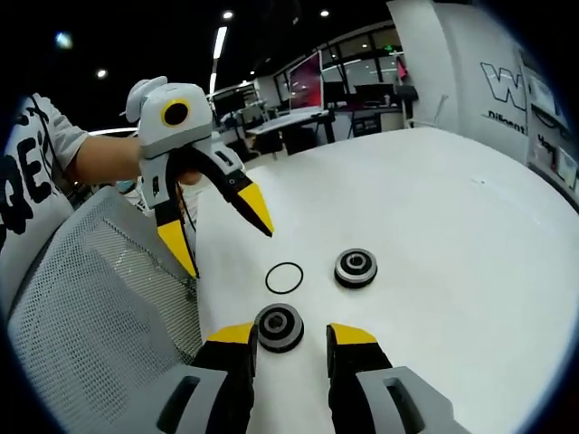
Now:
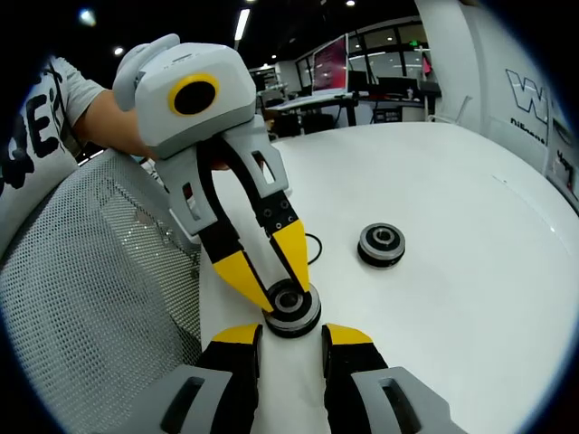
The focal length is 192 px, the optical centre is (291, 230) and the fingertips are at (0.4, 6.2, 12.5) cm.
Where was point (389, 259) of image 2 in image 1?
[363, 282]
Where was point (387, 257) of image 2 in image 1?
[361, 280]
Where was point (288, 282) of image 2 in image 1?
[274, 307]
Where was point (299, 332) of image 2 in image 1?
[285, 348]
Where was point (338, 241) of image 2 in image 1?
[317, 267]
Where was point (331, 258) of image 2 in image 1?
[311, 282]
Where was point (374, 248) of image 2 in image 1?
[348, 273]
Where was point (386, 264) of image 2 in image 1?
[362, 285]
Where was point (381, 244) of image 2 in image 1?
[354, 269]
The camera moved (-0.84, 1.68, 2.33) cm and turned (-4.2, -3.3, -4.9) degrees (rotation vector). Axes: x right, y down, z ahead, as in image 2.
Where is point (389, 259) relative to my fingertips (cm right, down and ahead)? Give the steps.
Same point in image 1: (363, 282)
Lens distortion: too large to triangulate
Depth ≈ 14.0 cm
Right of the camera ≈ 7.9 cm
Down from the camera ≈ 2.4 cm
Offset = (right, down, depth) - fingertips = (7.9, 2.4, 14.0) - (0.4, 6.2, 12.5) = (7.5, -3.8, 1.5) cm
Would the fingertips close on that exact spot? no
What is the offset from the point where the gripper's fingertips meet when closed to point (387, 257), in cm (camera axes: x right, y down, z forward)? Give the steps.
Same point in image 1: (361, 280)
Lens distortion: too large to triangulate
Depth ≈ 13.9 cm
Right of the camera ≈ 7.7 cm
Down from the camera ≈ 2.1 cm
Offset = (right, down, depth) - fingertips = (7.7, 2.1, 13.9) - (0.4, 6.2, 12.5) = (7.3, -4.1, 1.4) cm
Would the fingertips close on that exact spot? no
